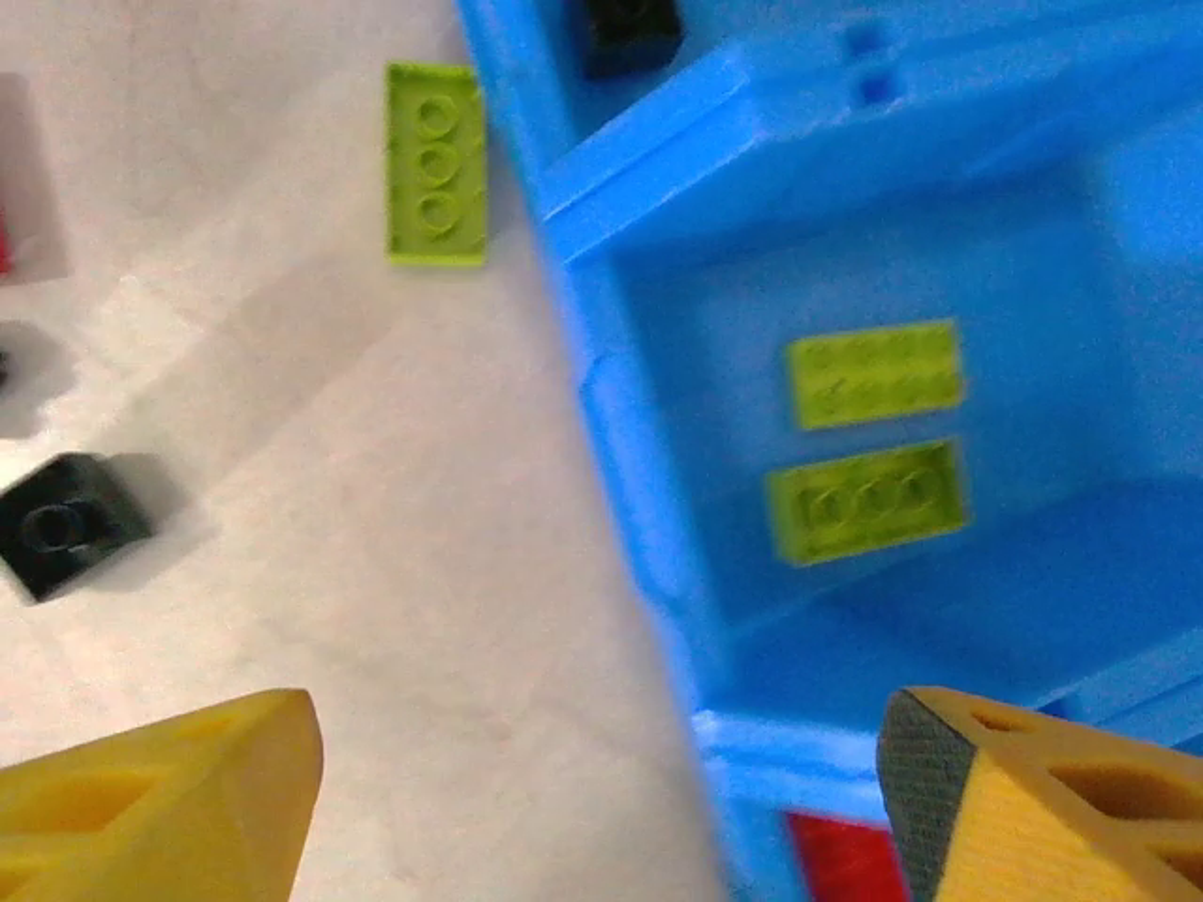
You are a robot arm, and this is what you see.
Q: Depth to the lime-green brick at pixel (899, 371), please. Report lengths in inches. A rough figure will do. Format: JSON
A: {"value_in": 10}
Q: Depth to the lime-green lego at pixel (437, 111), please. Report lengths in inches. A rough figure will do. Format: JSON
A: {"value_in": 9}
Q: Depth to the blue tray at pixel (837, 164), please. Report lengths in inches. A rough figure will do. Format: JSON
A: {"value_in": 7}
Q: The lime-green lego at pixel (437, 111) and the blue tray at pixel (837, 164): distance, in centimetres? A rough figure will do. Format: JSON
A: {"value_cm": 13}
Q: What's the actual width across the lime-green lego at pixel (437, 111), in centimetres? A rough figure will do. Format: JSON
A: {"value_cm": 3}
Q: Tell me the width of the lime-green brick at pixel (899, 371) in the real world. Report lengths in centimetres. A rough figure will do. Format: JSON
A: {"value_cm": 3}
